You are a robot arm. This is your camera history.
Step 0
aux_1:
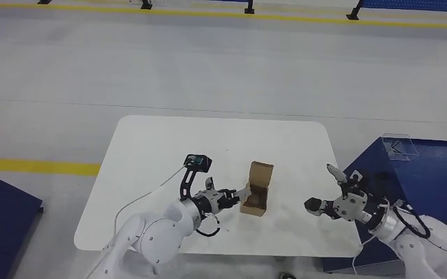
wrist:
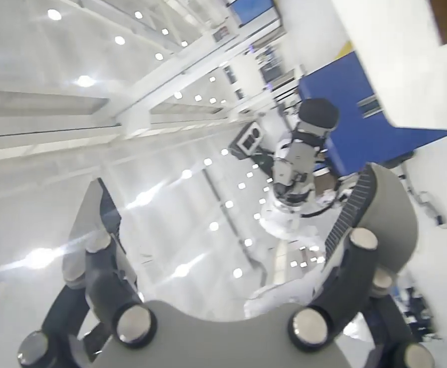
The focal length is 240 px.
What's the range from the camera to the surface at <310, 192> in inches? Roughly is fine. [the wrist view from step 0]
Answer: 15 inches.
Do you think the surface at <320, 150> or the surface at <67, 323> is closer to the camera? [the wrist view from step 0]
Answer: The surface at <67, 323>.
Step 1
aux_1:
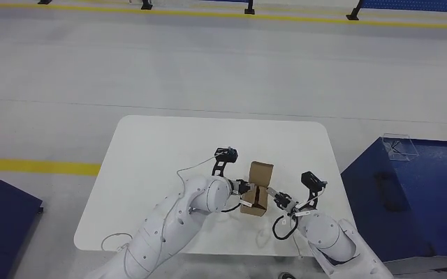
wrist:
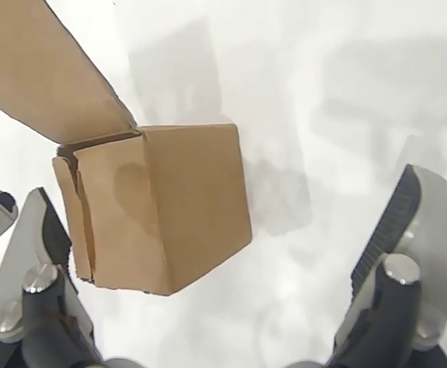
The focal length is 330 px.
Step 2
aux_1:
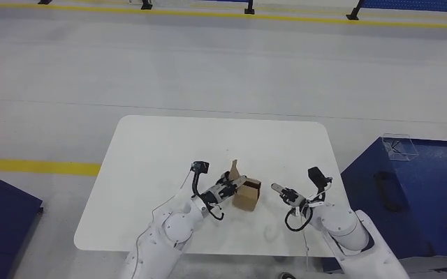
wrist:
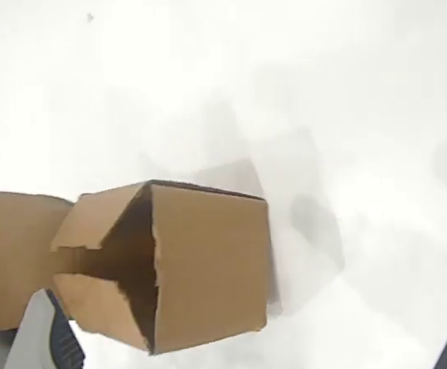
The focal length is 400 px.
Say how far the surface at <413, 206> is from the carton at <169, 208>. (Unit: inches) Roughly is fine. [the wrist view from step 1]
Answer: 4 inches.
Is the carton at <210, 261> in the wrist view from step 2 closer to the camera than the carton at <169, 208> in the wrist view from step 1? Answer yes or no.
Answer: No.
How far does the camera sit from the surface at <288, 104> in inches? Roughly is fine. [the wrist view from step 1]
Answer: 8 inches.
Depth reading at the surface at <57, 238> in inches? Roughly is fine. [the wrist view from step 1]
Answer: 4 inches.
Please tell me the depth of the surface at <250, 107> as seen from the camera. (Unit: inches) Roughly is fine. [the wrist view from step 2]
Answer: 10 inches.
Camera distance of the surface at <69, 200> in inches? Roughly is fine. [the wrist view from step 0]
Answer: 155 inches.
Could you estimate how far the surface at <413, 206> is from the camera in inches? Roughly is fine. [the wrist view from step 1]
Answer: 3 inches.
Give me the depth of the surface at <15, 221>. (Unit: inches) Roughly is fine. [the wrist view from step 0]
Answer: 129 inches.
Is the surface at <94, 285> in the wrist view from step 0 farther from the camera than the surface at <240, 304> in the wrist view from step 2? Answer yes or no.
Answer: No.
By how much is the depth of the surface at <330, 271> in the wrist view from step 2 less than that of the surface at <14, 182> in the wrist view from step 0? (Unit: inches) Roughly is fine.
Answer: 127 inches.
